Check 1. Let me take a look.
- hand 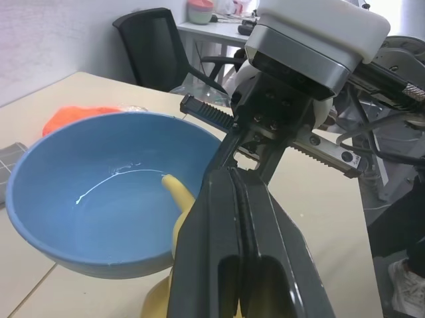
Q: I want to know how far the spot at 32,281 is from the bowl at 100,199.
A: It's about 8.6 inches.
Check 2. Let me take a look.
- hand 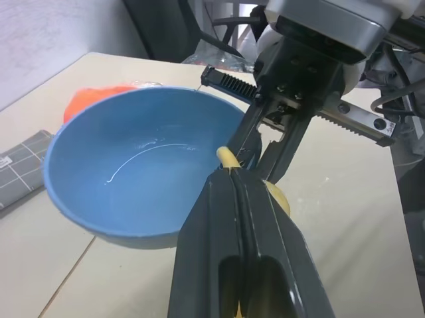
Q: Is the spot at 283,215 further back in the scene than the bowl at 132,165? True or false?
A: False
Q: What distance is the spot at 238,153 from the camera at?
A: The depth is 5.5 inches.
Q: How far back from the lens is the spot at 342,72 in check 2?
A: 5.1 inches.
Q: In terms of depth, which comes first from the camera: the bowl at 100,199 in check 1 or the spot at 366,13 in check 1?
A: It looks like the spot at 366,13 in check 1 is nearer.
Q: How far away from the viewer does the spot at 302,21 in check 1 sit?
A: 3.6 inches, roughly.
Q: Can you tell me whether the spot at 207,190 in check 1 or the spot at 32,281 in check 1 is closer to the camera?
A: The spot at 207,190 in check 1 is closest.
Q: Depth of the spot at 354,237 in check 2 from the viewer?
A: Depth: 13.9 inches.
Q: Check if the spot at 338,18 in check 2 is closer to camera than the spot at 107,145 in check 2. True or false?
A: True
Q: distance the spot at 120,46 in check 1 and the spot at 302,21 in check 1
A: ~37.5 inches
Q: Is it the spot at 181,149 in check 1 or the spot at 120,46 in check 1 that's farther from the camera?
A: The spot at 120,46 in check 1 is more distant.
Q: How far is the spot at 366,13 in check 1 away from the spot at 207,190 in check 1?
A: I'd say 3.1 inches.
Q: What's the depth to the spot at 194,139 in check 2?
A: 8.6 inches, roughly.
